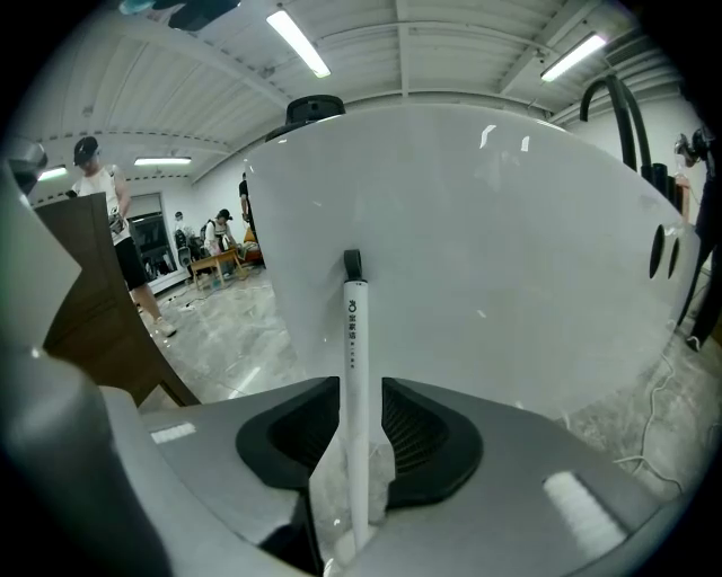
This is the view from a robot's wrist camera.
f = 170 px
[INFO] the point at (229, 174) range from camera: 2.8 meters
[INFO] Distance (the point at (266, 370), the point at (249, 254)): 3.1 meters
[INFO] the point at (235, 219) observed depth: 3.2 meters
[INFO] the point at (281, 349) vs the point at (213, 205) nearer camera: the point at (281, 349)
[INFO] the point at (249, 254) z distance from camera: 2.9 meters
